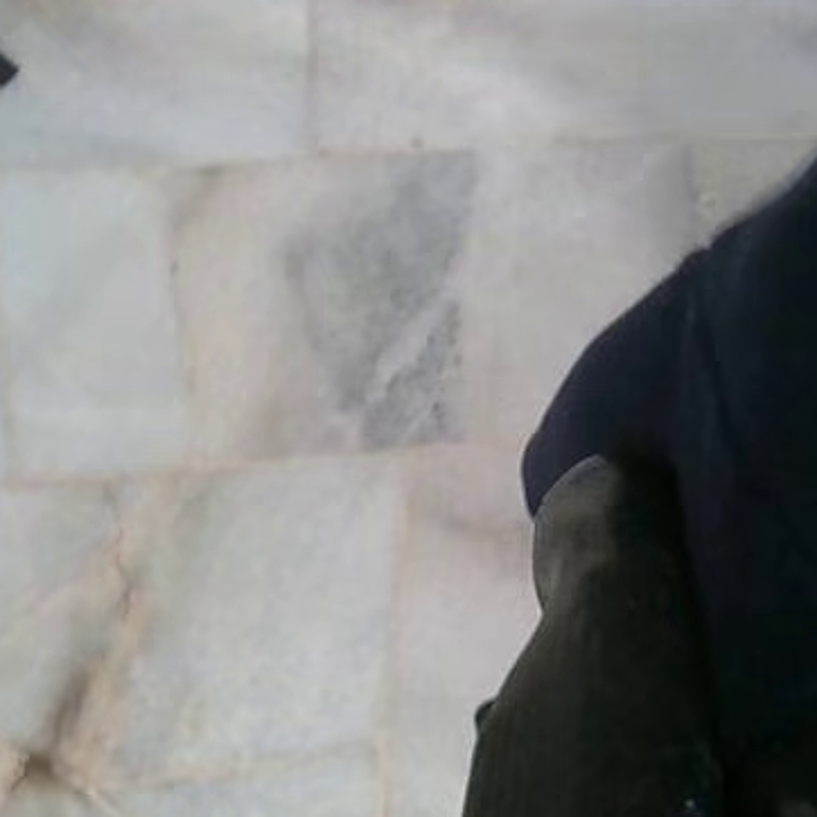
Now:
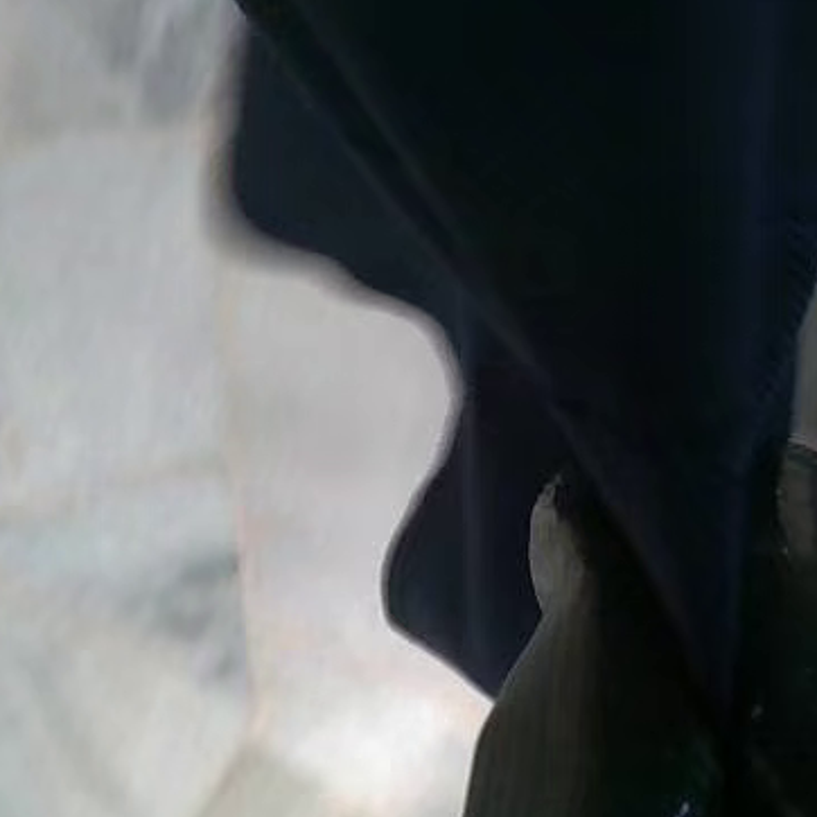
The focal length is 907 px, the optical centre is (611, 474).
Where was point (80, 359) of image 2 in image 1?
[269, 643]
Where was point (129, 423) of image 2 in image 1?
[299, 703]
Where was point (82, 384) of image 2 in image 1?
[266, 665]
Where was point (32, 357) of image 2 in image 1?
[230, 637]
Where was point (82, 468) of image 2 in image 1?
[250, 741]
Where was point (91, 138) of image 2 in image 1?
[316, 459]
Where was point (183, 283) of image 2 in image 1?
[368, 584]
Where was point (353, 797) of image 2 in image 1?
out of view
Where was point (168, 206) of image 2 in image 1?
[367, 518]
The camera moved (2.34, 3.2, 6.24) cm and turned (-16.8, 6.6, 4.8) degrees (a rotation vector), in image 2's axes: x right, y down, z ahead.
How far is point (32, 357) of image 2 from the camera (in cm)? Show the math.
Match in image 1: (230, 637)
Lens distortion: too large to triangulate
Depth by eye ≈ 61.2 cm
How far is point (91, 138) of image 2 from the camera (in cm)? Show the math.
Match in image 1: (316, 459)
Lens distortion: too large to triangulate
Depth by eye ≈ 59.2 cm
